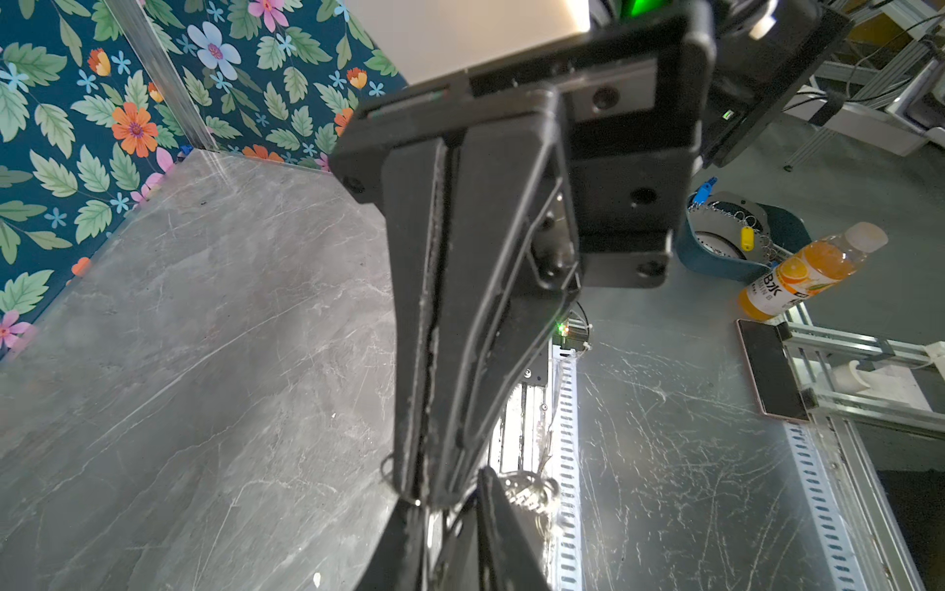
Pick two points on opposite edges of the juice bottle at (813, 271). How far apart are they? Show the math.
Actual size ≈ 6.8 cm
Edges: (801, 250), (824, 289)
Apparent size = sqrt((824 - 801)^2 + (289 - 250)^2) = 45 px
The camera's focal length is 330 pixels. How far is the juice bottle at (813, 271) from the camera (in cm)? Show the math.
Distance from the camera = focal length * actual size / apparent size = 330 * 6.8 / 45 = 49.9 cm
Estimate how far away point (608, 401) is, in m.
0.523
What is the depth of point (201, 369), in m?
0.495
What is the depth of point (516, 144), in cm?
7.0
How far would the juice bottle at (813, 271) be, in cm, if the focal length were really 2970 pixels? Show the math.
Distance from the camera = focal length * actual size / apparent size = 2970 * 6.8 / 45 = 448.8 cm
